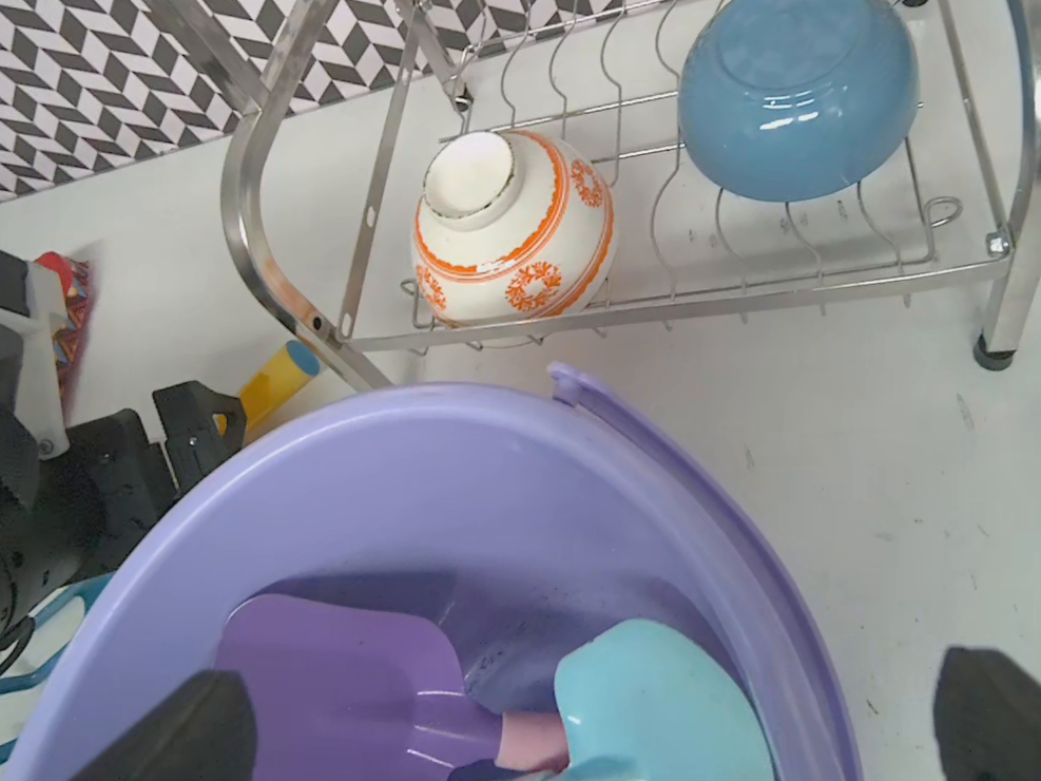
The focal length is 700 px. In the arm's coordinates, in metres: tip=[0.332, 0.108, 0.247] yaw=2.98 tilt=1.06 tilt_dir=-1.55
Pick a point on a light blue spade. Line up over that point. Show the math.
Light blue spade: pixel (664, 730)
Going straight down, the gripper lands at: (694, 736)
Gap right in the image ≈ -0.008 m
Gap up in the image ≈ 0.001 m
Image right, in the arm's axes = (cos(yaw), sin(yaw)) = (cos(2.98), sin(2.98)) = (-0.987, 0.161)
Image up, in the arm's axes = (-sin(yaw), cos(yaw)) = (-0.161, -0.987)
Move = gap right * image right + gap up * image up = -0.008 * (-0.987, 0.161) + 0.001 * (-0.161, -0.987) = (0.008, -0.002) m
Goal = tip + move = (0.332, 0.108) + (0.008, -0.002) = (0.340, 0.106) m
Distance to move = sqrt(0.008^2 + (-0.002)^2) = 0.008 m
Lined up before the move (within 0.02 m)? 0.008 < 0.02, so yes
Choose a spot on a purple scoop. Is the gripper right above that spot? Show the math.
Purple scoop: pixel (348, 697)
Going straight down, the gripper lands at: (694, 736)
Gap right in the image ≈ -0.114 m
Gap up in the image ≈ 0.011 m
Image right, in the arm's axes = (cos(yaw), sin(yaw)) = (cos(2.98), sin(2.98)) = (-0.987, 0.161)
Image up, in the arm's axes = (-sin(yaw), cos(yaw)) = (-0.161, -0.987)
Move = gap right * image right + gap up * image up = -0.114 * (-0.987, 0.161) + 0.011 * (-0.161, -0.987) = (0.111, -0.029) m
Goal = tip + move = (0.332, 0.108) + (0.111, -0.029) = (0.443, 0.079) m
Distance to move = sqrt(0.111^2 + (-0.029)^2) = 0.115 m
Lined up (within 0.02 m)? 0.115 >= 0.02, so no
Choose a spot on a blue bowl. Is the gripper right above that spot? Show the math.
Blue bowl: pixel (795, 90)
Going straight down, the gripper lands at: (694, 736)
Gap right in the image ≈ 0.067 m
Gap up in the image ≈ 0.226 m
Image right, in the arm's axes = (cos(yaw), sin(yaw)) = (cos(2.98), sin(2.98)) = (-0.987, 0.161)
Image up, in the arm's axes = (-sin(yaw), cos(yaw)) = (-0.161, -0.987)
Move = gap right * image right + gap up * image up = 0.067 * (-0.987, 0.161) + 0.226 * (-0.161, -0.987) = (-0.103, -0.212) m
Goal = tip + move = (0.332, 0.108) + (-0.103, -0.212) = (0.229, -0.104) m
Distance to move = sqrt((-0.103)^2 + (-0.212)^2) = 0.236 m
Lined up (within 0.02 m)? 0.236 >= 0.02, so no
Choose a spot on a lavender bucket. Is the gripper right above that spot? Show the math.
Lavender bucket: pixel (467, 479)
Going straight down, the gripper lands at: (694, 736)
Gap right in the image ≈ -0.060 m
Gap up in the image ≈ 0.064 m
Image right, in the arm's axes = (cos(yaw), sin(yaw)) = (cos(2.98), sin(2.98)) = (-0.987, 0.161)
Image up, in the arm's axes = (-sin(yaw), cos(yaw)) = (-0.161, -0.987)
Move = gap right * image right + gap up * image up = -0.060 * (-0.987, 0.161) + 0.064 * (-0.161, -0.987) = (0.049, -0.073) m
Goal = tip + move = (0.332, 0.108) + (0.049, -0.073) = (0.381, 0.035) m
Distance to move = sqrt(0.049^2 + (-0.073)^2) = 0.088 m
Lined up (within 0.02 m)? 0.088 >= 0.02, so no
